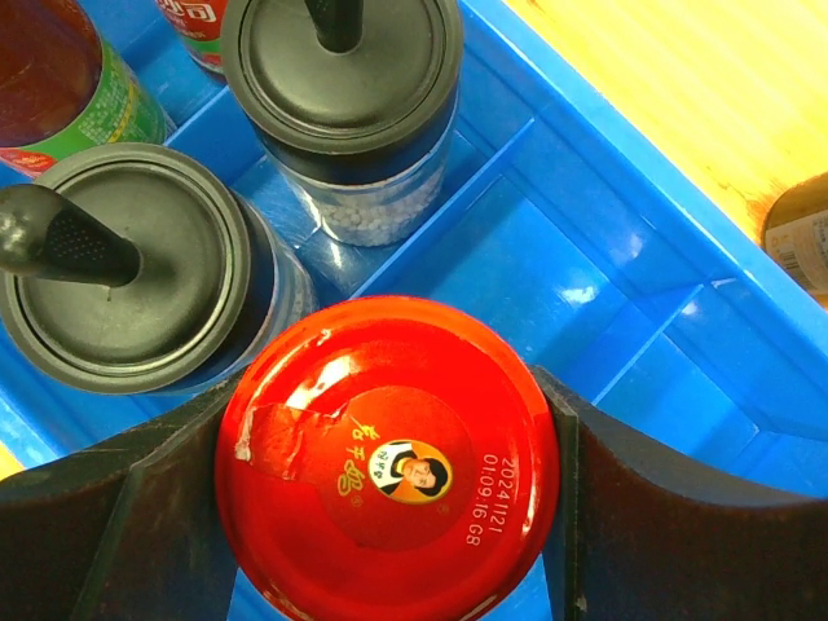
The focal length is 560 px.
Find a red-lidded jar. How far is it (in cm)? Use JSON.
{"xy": [388, 449], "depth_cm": 9.9}
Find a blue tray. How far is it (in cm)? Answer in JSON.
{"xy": [576, 245], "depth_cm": 24.8}
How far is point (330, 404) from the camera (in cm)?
10.0
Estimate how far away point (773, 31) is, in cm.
26.9
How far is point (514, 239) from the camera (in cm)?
24.9
